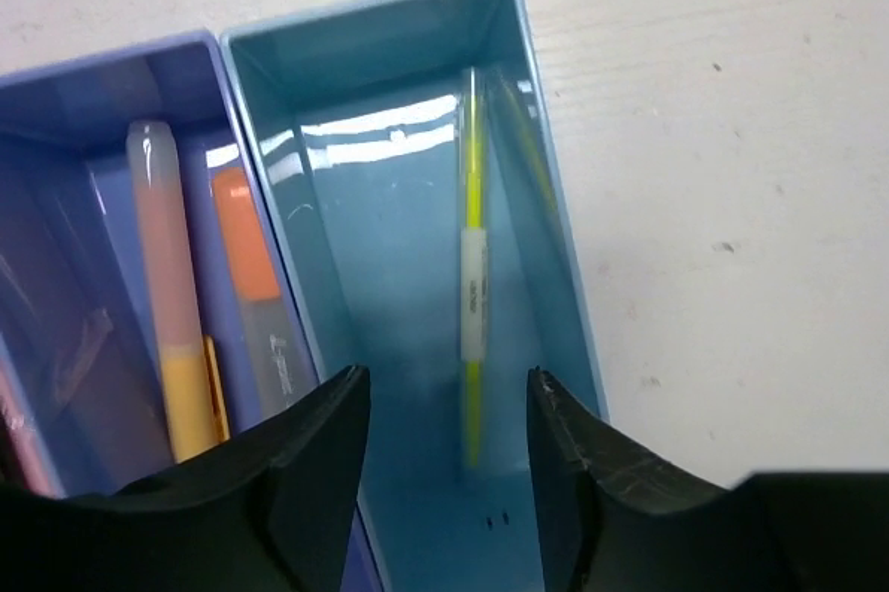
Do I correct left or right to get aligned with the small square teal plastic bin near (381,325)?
Left.
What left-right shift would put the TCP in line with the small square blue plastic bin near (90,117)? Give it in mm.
104 mm to the left.
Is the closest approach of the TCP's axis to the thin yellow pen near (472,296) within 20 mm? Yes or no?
No.
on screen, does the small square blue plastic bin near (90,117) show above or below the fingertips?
Above.
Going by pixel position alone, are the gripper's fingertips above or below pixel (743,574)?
Above.
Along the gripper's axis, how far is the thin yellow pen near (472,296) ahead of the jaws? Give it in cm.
6.3 cm.
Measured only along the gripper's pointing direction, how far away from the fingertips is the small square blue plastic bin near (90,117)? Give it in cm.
6.8 cm.
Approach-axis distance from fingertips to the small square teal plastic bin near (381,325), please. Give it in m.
0.055 m.
